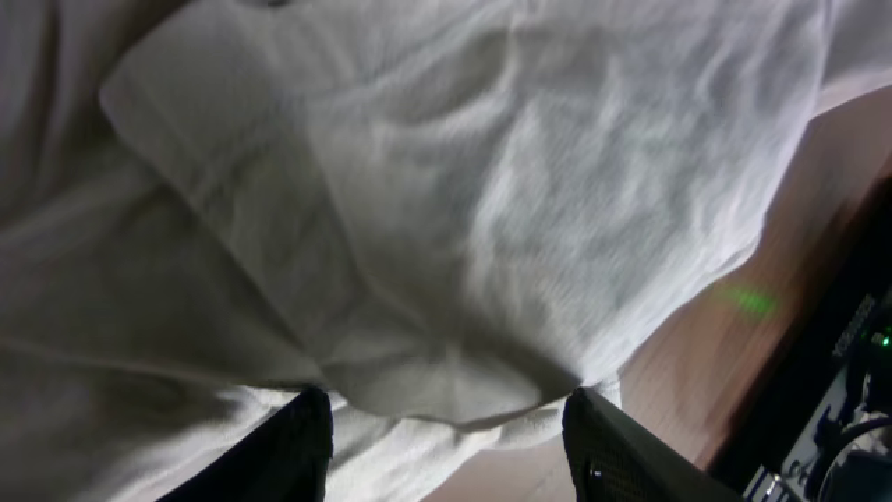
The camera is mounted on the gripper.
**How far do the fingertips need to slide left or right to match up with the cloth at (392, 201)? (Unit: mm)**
Left: 15 mm.

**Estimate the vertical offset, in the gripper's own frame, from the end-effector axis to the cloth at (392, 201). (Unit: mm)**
Up: 28 mm.

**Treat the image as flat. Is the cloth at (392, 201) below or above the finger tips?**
Above.

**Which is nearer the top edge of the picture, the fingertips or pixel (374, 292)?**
Pixel (374, 292).

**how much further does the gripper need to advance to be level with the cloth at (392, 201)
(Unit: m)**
Roughly 0.051 m.

